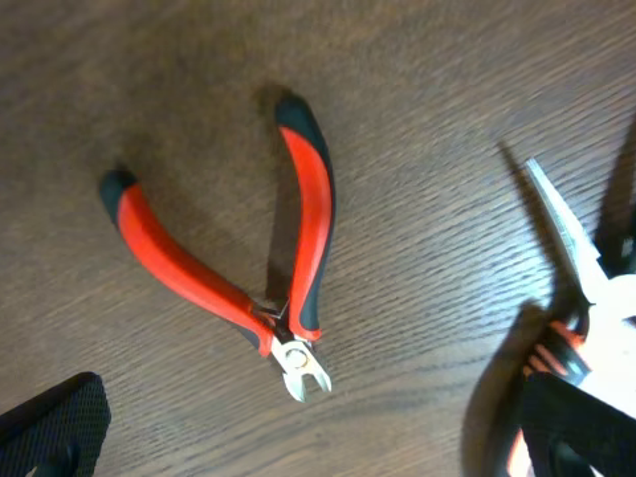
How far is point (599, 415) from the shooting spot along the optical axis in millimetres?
72

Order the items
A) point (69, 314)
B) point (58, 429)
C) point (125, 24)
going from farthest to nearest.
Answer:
point (69, 314) > point (125, 24) > point (58, 429)

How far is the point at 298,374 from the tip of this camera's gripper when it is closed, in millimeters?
69

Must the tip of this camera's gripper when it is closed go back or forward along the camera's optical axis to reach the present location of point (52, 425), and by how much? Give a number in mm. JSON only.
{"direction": "back", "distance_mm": 20}

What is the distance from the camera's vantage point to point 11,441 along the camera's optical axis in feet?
0.21

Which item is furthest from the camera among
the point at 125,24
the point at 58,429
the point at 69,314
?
the point at 69,314

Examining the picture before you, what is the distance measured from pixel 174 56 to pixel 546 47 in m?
0.12

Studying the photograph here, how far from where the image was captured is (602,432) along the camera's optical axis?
7.0cm

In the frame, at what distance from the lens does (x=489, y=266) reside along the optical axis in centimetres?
15.8

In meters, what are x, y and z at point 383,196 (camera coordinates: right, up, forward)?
(0.023, 0.015, 0.150)

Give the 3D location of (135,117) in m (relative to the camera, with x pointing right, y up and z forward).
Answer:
(-0.060, 0.040, 0.140)

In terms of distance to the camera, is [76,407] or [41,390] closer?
[76,407]

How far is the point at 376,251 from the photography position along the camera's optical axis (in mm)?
156

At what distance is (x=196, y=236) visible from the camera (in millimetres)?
153

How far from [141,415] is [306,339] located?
0.08 m

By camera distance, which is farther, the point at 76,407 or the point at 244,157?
the point at 244,157

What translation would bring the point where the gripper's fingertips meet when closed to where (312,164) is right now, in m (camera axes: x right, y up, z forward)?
(0.001, 0.057, 0.038)

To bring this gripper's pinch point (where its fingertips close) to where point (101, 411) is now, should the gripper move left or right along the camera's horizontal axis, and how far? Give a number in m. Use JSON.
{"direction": "left", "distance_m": 0.045}

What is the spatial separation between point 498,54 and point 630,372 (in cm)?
13.6

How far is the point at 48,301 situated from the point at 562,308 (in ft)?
0.64

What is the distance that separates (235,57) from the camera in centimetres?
13.5

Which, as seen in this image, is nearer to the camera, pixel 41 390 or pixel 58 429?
pixel 58 429

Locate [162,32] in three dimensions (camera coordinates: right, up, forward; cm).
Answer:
(-4.9, 6.4, 13.2)

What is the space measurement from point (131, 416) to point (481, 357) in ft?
0.47

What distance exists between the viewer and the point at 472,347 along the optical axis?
0.554ft

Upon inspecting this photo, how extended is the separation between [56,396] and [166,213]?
81 millimetres

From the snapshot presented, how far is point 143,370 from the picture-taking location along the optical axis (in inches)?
6.66
